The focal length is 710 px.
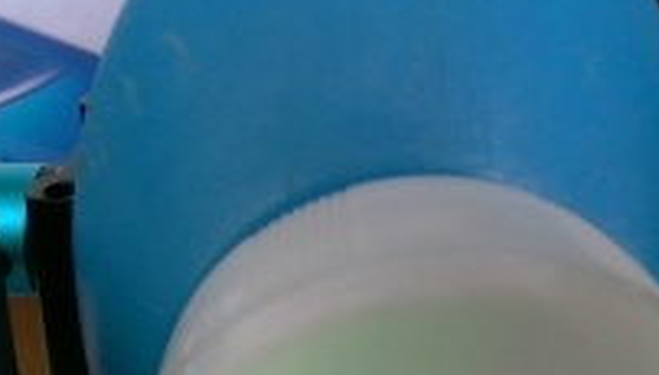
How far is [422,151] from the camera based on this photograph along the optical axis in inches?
3.09

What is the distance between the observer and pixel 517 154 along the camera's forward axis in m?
0.080

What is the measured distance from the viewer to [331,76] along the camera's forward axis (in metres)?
0.080

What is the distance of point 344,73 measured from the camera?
8.0cm

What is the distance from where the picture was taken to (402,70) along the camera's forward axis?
8.0cm

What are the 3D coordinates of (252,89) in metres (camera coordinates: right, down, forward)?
(-0.009, -0.011, 0.081)

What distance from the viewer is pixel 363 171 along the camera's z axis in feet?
0.255

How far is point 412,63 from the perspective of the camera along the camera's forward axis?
0.264ft

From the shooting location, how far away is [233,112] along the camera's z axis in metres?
0.082

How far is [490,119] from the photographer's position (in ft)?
0.263

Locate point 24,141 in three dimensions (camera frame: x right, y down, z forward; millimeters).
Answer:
(-106, -16, 238)

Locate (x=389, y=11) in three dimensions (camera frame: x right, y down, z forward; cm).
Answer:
(0.7, -2.1, 8.2)
